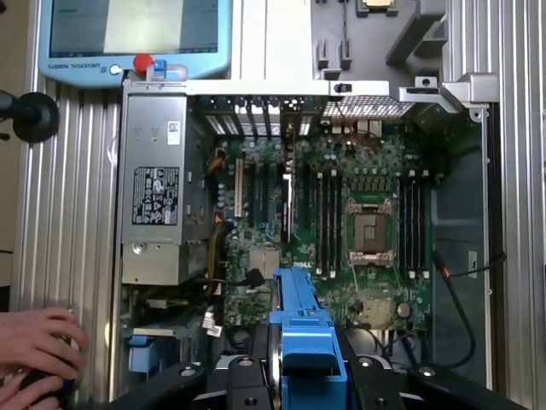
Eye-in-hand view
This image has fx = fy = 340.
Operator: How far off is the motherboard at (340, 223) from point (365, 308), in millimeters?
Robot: 132
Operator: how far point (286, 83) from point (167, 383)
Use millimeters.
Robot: 335
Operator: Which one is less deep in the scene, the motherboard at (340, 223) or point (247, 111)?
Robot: point (247, 111)
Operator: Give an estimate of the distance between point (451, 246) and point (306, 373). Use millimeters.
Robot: 414
